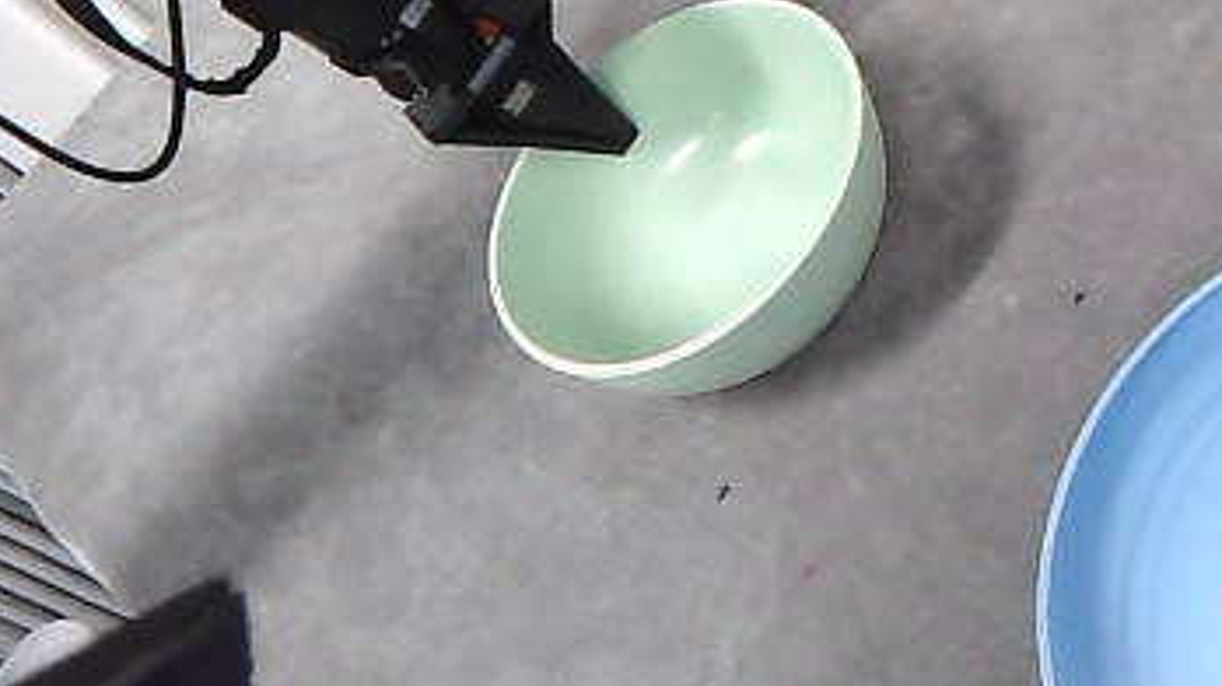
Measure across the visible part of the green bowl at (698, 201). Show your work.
Real span: about 13.2 cm
Edge pixels: (563, 372), (842, 39)
Span in the image = sqrt((842 - 563)^2 + (372 - 39)^2) = 434 px
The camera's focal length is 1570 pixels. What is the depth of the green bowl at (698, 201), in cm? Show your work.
Depth = focal length * real span / span in the image = 1570 * 13.2 / 434 = 47.8 cm
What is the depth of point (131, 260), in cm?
70.0
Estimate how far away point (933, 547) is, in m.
0.432
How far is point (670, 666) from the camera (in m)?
0.452
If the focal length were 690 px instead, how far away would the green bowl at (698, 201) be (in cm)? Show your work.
Depth = focal length * real span / span in the image = 690 * 13.2 / 434 = 21.0 cm
